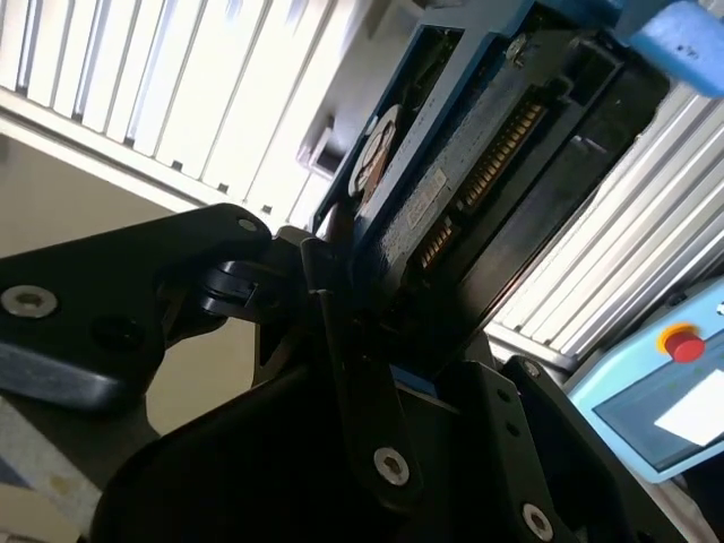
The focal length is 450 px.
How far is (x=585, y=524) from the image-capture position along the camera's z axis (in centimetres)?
8.6

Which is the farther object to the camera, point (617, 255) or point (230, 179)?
point (617, 255)

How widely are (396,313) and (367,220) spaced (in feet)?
0.12

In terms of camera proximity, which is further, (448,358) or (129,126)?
(129,126)

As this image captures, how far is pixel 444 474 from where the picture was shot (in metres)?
0.08

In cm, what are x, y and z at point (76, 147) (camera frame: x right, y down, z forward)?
(-23.4, -10.4, 36.1)

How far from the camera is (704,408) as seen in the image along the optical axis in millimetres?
471

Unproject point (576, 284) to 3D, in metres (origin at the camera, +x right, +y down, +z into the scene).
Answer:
(0.209, 0.009, 0.434)

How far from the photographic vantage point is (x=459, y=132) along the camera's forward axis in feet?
0.34

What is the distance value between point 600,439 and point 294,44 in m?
0.32

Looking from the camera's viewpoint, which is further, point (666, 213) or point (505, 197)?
point (666, 213)

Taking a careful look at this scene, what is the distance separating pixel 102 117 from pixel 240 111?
0.355 ft

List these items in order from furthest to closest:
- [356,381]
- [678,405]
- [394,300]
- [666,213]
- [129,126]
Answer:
[678,405] > [666,213] > [129,126] > [394,300] > [356,381]

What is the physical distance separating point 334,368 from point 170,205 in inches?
13.85

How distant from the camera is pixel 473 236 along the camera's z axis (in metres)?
0.09

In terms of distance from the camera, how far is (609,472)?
0.292ft

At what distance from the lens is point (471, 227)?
0.09m

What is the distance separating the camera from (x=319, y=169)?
0.35 m

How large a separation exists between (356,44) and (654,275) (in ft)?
1.15

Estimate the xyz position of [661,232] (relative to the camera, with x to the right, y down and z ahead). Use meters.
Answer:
(0.276, -0.040, 0.408)

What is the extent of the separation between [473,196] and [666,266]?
16.91 inches

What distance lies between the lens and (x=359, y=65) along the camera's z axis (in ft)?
1.07

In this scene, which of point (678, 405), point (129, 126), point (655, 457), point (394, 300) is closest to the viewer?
point (394, 300)
